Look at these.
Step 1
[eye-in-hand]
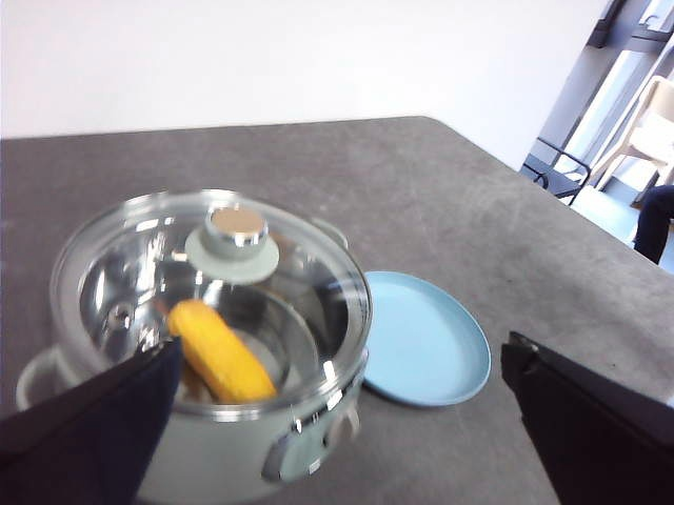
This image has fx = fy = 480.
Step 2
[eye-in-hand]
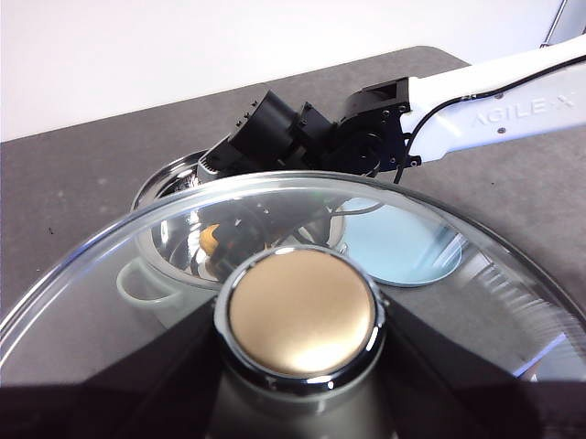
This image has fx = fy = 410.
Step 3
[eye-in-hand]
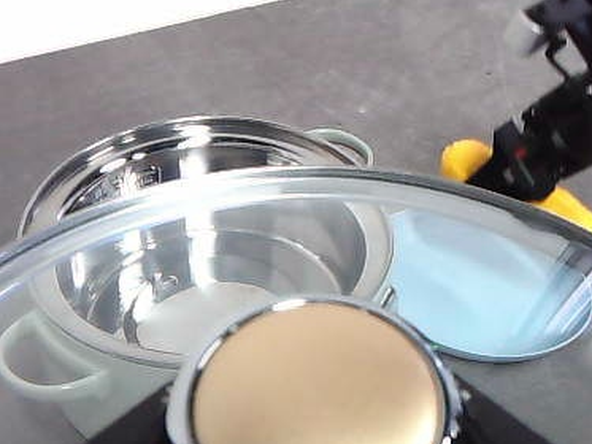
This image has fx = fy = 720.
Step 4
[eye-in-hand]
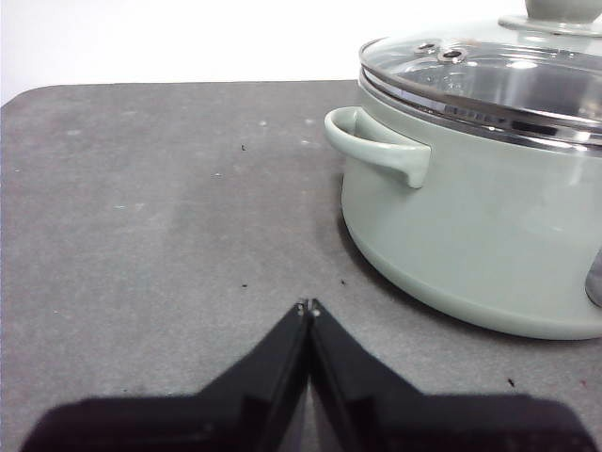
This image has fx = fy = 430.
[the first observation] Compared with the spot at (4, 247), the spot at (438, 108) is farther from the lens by 71.1 cm.
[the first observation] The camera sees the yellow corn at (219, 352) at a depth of 38.3 cm.
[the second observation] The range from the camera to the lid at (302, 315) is 9.5 cm.
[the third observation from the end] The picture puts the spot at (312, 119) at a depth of 38.8 cm.
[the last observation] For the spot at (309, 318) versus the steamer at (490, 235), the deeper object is the steamer at (490, 235).
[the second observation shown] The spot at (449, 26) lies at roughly 119.8 cm from the camera.
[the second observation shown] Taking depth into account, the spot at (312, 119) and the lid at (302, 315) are 31.6 cm apart.
